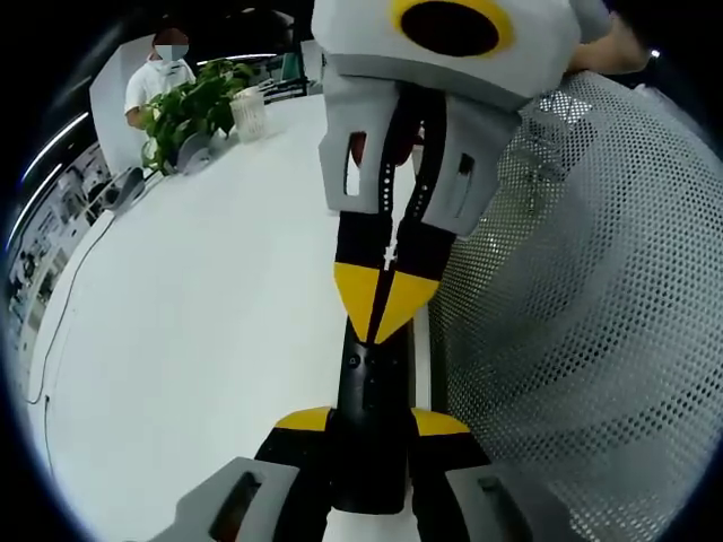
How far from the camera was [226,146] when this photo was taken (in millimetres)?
464

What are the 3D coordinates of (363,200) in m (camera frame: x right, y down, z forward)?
(-0.004, -0.037, 0.089)

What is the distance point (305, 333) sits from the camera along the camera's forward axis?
15.2 cm

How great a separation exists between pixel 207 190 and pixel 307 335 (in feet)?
1.119

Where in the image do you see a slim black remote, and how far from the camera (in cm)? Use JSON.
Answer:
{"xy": [367, 383], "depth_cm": 11.8}

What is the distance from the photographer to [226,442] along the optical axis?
0.104 metres

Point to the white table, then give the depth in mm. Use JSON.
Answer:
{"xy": [203, 305], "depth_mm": 165}

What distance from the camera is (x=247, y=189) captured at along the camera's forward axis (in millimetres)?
280

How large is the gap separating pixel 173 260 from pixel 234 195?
12.6 centimetres

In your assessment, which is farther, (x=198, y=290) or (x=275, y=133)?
(x=275, y=133)

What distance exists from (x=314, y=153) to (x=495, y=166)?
0.357 metres

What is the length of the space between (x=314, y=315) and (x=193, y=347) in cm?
10.3

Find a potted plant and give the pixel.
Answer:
(192, 107)

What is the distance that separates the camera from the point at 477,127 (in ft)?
0.228

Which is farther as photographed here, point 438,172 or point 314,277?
point 314,277

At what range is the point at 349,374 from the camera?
0.406ft

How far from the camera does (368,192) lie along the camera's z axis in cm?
8.8

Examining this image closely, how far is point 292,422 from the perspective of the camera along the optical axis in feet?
0.258

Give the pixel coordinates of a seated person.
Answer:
[164, 67]

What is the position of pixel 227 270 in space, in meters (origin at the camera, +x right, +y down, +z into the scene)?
(-0.133, -0.020, 0.188)

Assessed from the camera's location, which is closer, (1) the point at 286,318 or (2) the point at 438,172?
(2) the point at 438,172

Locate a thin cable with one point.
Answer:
(69, 295)
